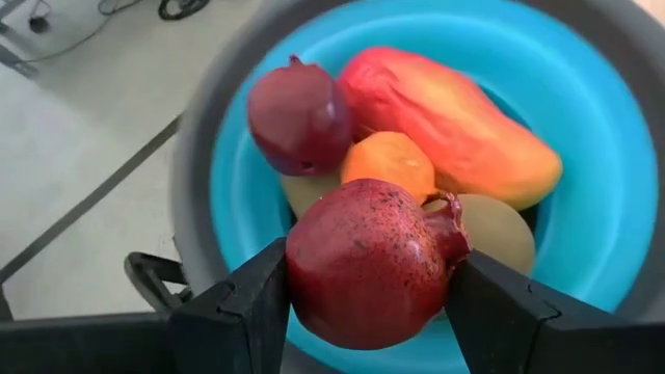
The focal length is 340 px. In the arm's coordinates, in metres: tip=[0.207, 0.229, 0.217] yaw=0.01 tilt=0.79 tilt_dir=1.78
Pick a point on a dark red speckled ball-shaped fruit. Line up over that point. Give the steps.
Dark red speckled ball-shaped fruit: pixel (370, 264)
Spot straight below the gripper: (366, 248)
Error right in the picture ≈ 0.004 m
Error up in the picture ≈ -0.010 m
Picture right, in the arm's axes = (cos(yaw), sin(yaw)) = (cos(0.01), sin(0.01)) = (1.000, 0.010)
Picture up, in the arm's axes = (-sin(yaw), cos(yaw)) = (-0.010, 1.000)
Move = error right × picture right + error up × picture up = 0.004 × (1.000, 0.010) + (-0.010) × (-0.010, 1.000) = (0.004, -0.010) m
Target = tip + move = (0.207, 0.229) + (0.004, -0.010) = (0.211, 0.219) m
Length of the move = √(0.004² + (-0.010)²) = 0.011 m
Lined up to begin with (within 0.02 m)? 0.011 < 0.02, so yes
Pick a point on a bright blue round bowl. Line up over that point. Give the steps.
Bright blue round bowl: pixel (592, 208)
Spot straight below the gripper: (366, 248)
Error right in the picture ≈ 0.089 m
Error up in the picture ≈ 0.022 m
Picture right, in the arm's axes = (cos(yaw), sin(yaw)) = (cos(0.01), sin(0.01)) = (1.000, 0.010)
Picture up, in the arm's axes = (-sin(yaw), cos(yaw)) = (-0.010, 1.000)
Move = error right × picture right + error up × picture up = 0.089 × (1.000, 0.010) + 0.022 × (-0.010, 1.000) = (0.089, 0.023) m
Target = tip + move = (0.207, 0.229) + (0.089, 0.023) = (0.296, 0.252) m
Length of the move = √(0.089² + 0.023²) = 0.092 m
Lined up to begin with (within 0.02 m)? 0.092 ≥ 0.02, so no
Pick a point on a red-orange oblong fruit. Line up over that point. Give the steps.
Red-orange oblong fruit: pixel (447, 118)
Spot straight below the gripper: (366, 248)
Error right in the picture ≈ 0.036 m
Error up in the picture ≈ 0.064 m
Picture right, in the arm's axes = (cos(yaw), sin(yaw)) = (cos(0.01), sin(0.01)) = (1.000, 0.010)
Picture up, in the arm's axes = (-sin(yaw), cos(yaw)) = (-0.010, 1.000)
Move = error right × picture right + error up × picture up = 0.036 × (1.000, 0.010) + 0.064 × (-0.010, 1.000) = (0.035, 0.064) m
Target = tip + move = (0.207, 0.229) + (0.035, 0.064) = (0.242, 0.293) m
Length of the move = √(0.035² + 0.064²) = 0.073 m
Lined up to begin with (within 0.02 m)? 0.073 ≥ 0.02, so no
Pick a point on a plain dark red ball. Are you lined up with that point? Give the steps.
Plain dark red ball: pixel (299, 117)
Spot straight below the gripper: (366, 248)
Error right in the picture ≈ -0.023 m
Error up in the picture ≈ 0.052 m
Picture right, in the arm's axes = (cos(yaw), sin(yaw)) = (cos(0.01), sin(0.01)) = (1.000, 0.010)
Picture up, in the arm's axes = (-sin(yaw), cos(yaw)) = (-0.010, 1.000)
Move = error right × picture right + error up × picture up = -0.023 × (1.000, 0.010) + 0.052 × (-0.010, 1.000) = (-0.024, 0.052) m
Target = tip + move = (0.207, 0.229) + (-0.024, 0.052) = (0.183, 0.281) m
Length of the move = √((-0.024)² + 0.052²) = 0.057 m
Lined up (within 0.02 m)? 0.057 ≥ 0.02, so no
